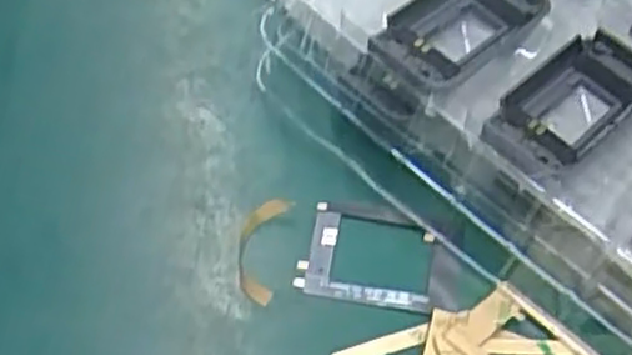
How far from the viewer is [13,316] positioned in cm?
30.8

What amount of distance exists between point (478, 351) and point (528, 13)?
0.139 m

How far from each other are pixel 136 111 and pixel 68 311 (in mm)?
88

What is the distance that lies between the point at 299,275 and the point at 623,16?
0.169 metres

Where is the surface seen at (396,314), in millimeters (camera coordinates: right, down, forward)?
(27, 46, 316)

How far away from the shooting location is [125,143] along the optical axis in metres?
0.355

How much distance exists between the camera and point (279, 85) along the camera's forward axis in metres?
0.365

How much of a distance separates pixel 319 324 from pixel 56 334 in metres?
0.083

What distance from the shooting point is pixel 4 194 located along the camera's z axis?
33.7cm

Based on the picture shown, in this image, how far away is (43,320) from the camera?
12.14 inches

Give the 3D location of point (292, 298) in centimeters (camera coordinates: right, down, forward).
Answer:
(-0.8, 4.0, 31.8)

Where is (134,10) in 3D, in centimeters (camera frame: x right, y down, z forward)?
(-7.5, -6.9, 39.4)

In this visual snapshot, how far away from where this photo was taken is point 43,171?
0.346 meters

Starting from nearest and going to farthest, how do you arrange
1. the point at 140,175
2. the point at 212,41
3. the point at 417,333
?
the point at 417,333
the point at 140,175
the point at 212,41

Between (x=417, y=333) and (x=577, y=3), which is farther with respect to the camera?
(x=577, y=3)

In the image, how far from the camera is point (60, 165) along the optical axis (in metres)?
0.349

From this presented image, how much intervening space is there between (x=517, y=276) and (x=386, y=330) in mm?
51

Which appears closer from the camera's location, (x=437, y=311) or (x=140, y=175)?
(x=437, y=311)

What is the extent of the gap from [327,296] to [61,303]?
86mm

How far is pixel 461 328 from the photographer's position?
304 mm

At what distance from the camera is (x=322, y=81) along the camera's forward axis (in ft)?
1.137

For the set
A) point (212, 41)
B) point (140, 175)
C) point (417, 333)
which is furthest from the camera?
point (212, 41)

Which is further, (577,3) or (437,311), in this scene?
(577,3)
